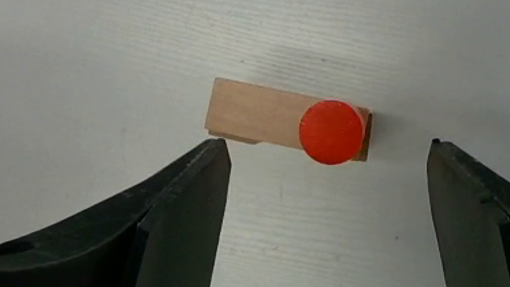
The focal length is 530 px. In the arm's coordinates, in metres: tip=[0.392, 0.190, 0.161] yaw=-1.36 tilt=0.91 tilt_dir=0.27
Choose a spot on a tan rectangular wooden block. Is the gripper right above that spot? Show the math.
Tan rectangular wooden block: at (247, 113)
Where the gripper would land: (337, 141)
Offset right in the image ≈ -0.046 m
Offset up in the image ≈ 0.010 m
Image right, in the arm's axes = (cos(yaw), sin(yaw)) = (cos(-1.36), sin(-1.36)) = (0.209, -0.978)
Image up, in the arm's axes = (-sin(yaw), cos(yaw)) = (0.978, 0.209)
Move = offset right × image right + offset up × image up = -0.046 × (0.209, -0.978) + 0.010 × (0.978, 0.209) = (0.000, 0.047) m
Goal = tip + move = (0.392, 0.190) + (0.000, 0.047) = (0.392, 0.237) m
Distance to move = √(0.000² + 0.047²) = 0.047 m
Lined up (within 0.02 m)? 0.047 ≥ 0.02, so no
